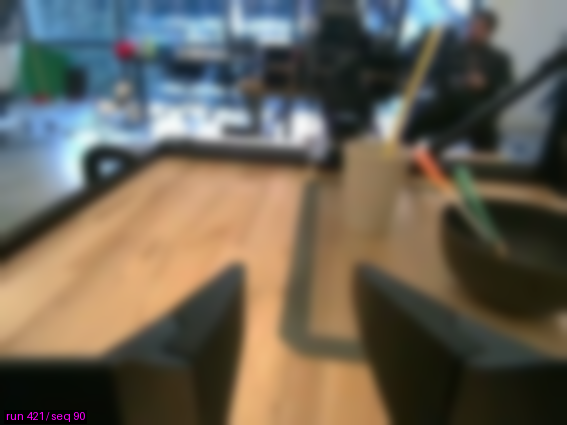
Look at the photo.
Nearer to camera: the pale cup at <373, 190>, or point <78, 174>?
pale cup at <373, 190>

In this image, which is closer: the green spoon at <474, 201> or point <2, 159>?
green spoon at <474, 201>

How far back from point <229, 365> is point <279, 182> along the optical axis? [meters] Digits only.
0.58

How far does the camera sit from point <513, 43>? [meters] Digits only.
3.49

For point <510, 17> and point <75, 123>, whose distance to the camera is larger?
point <75, 123>

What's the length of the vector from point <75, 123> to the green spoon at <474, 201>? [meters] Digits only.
4.72

